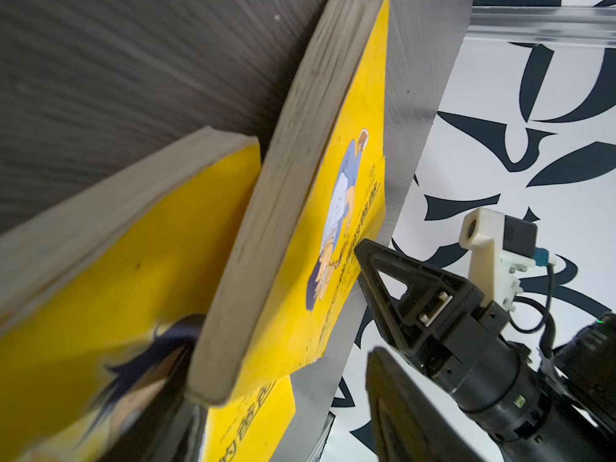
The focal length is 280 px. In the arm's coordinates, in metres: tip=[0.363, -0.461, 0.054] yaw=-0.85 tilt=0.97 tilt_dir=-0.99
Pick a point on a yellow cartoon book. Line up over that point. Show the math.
Yellow cartoon book: at (81, 358)
Spot straight below the gripper: (205, 309)
Gap right in the picture ≈ -0.039 m
Gap up in the picture ≈ 0.040 m, after correcting for the viewing angle (in raw pixels, the point is below the landing spot)
Picture right, in the arm's axes = (cos(yaw), sin(yaw)) = (cos(-0.85), sin(-0.85)) = (0.660, -0.751)
Picture up, in the arm's axes = (-sin(yaw), cos(yaw)) = (0.751, 0.660)
Move = gap right * picture right + gap up * picture up = -0.039 * (0.660, -0.751) + 0.040 * (0.751, 0.660) = (0.004, 0.056) m
Target = tip + move = (0.363, -0.461) + (0.004, 0.056) = (0.367, -0.405) m
Length of the move = sqrt(0.004^2 + 0.056^2) = 0.056 m
Already lined up (within 0.02 m)? 0.056 >= 0.02, so no
